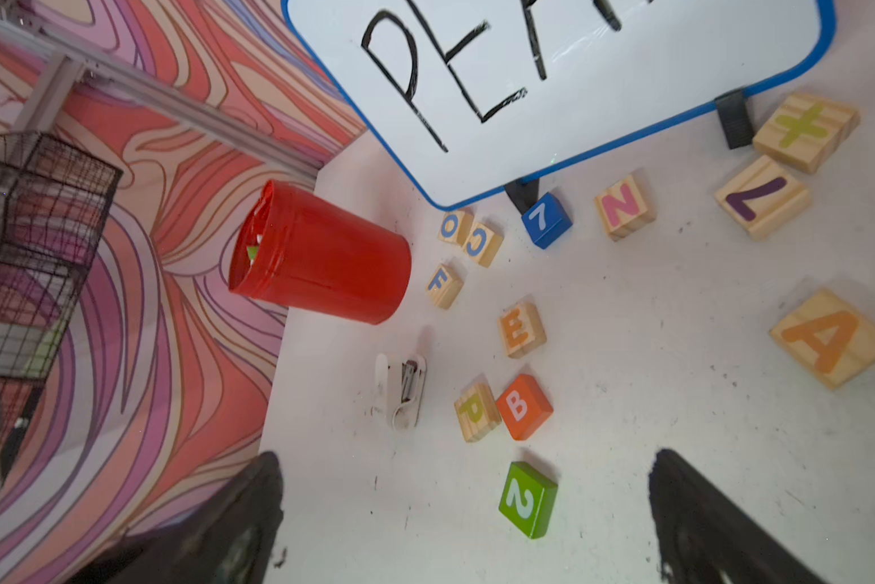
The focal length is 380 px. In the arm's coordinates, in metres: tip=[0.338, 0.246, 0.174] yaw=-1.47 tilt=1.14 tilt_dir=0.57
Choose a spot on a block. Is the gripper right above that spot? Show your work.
Block: pixel (829, 336)
Spot straight below the gripper: (693, 474)
Gap right in the picture ≈ 0.073 m
Gap up in the picture ≈ 0.052 m
Picture right, in the arm's axes = (cos(yaw), sin(yaw)) = (cos(-1.47), sin(-1.47)) = (0.101, -0.995)
Picture up, in the arm's axes = (-sin(yaw), cos(yaw)) = (0.995, 0.101)
Move = gap right × picture right + gap up × picture up = 0.073 × (0.101, -0.995) + 0.052 × (0.995, 0.101) = (0.059, -0.067) m
Target = tip + move = (0.338, 0.246) + (0.059, -0.067) = (0.397, 0.179) m
Distance to move = √(0.059² + (-0.067)²) = 0.089 m
Lined up (within 0.02 m)? 0.089 ≥ 0.02, so no
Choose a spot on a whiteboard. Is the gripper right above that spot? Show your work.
Whiteboard: pixel (501, 77)
Spot straight below the gripper: (693, 474)
Gap right in the picture ≈ -0.043 m
Gap up in the picture ≈ 0.233 m
Picture right, in the arm's axes = (cos(yaw), sin(yaw)) = (cos(-1.47), sin(-1.47)) = (0.101, -0.995)
Picture up, in the arm's axes = (-sin(yaw), cos(yaw)) = (0.995, 0.101)
Move = gap right × picture right + gap up × picture up = -0.043 × (0.101, -0.995) + 0.233 × (0.995, 0.101) = (0.227, 0.066) m
Target = tip + move = (0.338, 0.246) + (0.227, 0.066) = (0.565, 0.312) m
Distance to move = √(0.227² + 0.066²) = 0.236 m
Lined up (within 0.02 m)? 0.236 ≥ 0.02, so no
